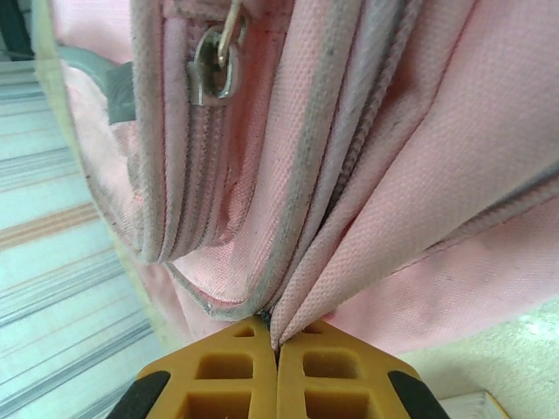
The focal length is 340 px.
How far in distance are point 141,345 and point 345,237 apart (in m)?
0.59

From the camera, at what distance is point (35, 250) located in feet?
1.67

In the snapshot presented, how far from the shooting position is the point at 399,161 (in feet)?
0.20

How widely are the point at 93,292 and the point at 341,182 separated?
23.01 inches

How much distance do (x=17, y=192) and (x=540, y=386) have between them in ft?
2.10

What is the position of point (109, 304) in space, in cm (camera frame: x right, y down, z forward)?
(-27.9, 15.6, 55.1)

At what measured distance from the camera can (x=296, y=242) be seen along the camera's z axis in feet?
0.24

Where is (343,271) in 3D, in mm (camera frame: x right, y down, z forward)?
(12, 12, 67)

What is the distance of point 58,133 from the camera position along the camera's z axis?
1.866 feet

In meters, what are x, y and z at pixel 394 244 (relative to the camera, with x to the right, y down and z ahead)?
(0.021, 0.007, 0.063)

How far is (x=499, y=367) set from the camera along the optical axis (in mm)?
142

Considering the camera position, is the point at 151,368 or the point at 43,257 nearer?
the point at 151,368

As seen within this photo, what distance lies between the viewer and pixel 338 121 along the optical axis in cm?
6.2

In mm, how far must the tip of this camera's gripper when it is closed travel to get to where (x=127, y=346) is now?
550

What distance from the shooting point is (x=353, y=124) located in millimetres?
62

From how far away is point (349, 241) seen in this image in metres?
0.07

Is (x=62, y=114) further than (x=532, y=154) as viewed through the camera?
Yes

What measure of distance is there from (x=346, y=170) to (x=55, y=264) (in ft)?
1.93

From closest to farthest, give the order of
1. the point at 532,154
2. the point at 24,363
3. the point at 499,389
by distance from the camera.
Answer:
the point at 532,154
the point at 499,389
the point at 24,363

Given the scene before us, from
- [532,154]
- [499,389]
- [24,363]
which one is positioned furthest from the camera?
[24,363]

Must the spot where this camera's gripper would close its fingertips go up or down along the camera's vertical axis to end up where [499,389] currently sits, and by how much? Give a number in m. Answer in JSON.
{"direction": "down", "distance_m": 0.042}

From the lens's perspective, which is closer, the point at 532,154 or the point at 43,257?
the point at 532,154

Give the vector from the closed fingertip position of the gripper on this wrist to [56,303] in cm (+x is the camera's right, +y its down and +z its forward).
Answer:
(-33.9, 10.7, 41.4)

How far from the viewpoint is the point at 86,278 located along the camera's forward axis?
21.32 inches

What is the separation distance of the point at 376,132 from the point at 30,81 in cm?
68.1

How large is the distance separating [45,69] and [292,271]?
1.852 feet

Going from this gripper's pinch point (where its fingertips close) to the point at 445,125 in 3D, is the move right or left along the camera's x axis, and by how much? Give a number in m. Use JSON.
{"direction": "right", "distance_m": 0.027}
